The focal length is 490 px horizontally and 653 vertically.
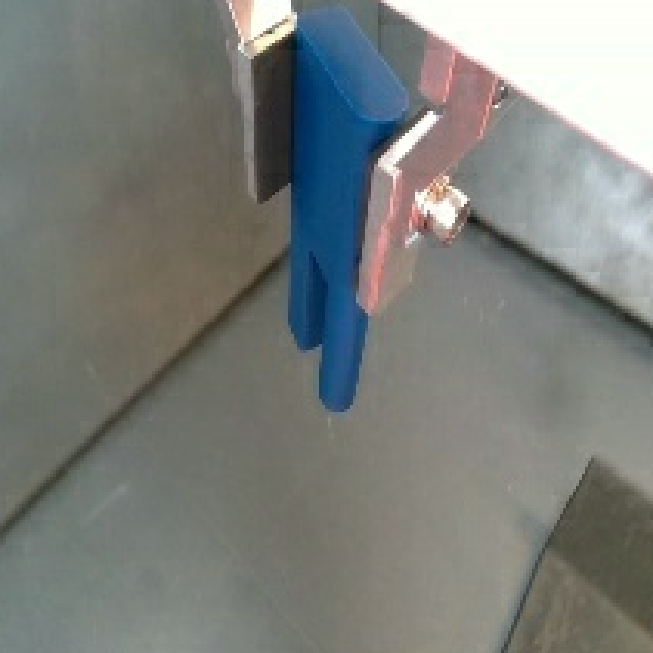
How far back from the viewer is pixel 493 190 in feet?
1.194

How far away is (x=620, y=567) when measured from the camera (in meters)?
0.233

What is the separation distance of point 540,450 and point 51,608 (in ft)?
0.865

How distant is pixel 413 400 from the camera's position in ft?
0.964

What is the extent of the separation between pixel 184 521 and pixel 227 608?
0.041m

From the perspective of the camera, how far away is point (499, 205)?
0.362 meters

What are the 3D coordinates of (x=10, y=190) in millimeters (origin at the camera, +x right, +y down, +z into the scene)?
(-161, -52, 235)

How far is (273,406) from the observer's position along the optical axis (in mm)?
285

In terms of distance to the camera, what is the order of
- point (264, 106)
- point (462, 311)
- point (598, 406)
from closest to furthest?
point (264, 106), point (598, 406), point (462, 311)

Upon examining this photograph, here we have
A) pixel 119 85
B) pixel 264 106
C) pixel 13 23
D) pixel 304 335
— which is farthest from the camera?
pixel 119 85

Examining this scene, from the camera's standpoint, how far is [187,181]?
295 millimetres

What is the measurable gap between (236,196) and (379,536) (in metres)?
0.182

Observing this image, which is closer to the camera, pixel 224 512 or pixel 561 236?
pixel 224 512

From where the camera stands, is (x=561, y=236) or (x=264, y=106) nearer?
(x=264, y=106)

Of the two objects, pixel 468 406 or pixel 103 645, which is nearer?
pixel 103 645

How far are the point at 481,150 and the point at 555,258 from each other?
80mm

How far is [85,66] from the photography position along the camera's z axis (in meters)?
0.259

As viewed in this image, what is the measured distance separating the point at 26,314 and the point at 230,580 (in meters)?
0.146

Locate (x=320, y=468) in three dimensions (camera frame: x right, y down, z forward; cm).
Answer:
(-0.4, 5.9, 26.7)

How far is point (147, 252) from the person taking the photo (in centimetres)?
27.9

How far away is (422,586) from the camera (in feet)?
0.785

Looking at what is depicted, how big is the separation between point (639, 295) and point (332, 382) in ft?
0.813

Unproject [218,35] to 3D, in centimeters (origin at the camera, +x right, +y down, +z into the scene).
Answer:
(-7.1, -14.3, 31.1)
